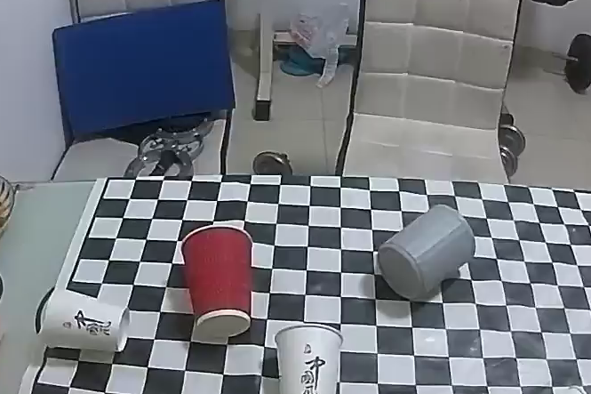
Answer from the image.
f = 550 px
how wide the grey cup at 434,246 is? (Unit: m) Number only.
0.082

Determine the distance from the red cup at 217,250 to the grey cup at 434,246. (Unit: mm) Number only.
261

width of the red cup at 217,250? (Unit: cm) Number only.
7.5

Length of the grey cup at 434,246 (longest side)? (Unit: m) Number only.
0.127

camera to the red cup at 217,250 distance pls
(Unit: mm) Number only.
644

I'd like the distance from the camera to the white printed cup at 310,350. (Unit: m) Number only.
0.573

